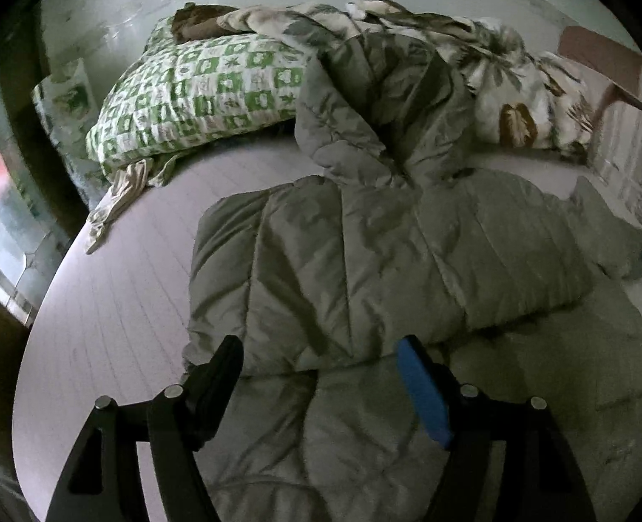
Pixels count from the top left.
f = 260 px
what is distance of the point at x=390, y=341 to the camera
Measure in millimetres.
160 millimetres

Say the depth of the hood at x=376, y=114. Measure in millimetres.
362 millimetres

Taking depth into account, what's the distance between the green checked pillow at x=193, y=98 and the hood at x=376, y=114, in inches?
11.9 inches

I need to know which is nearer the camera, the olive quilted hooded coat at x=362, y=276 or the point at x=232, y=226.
the olive quilted hooded coat at x=362, y=276

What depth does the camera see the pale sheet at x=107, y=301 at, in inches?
10.5 inches

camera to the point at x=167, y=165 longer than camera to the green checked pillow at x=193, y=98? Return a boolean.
true

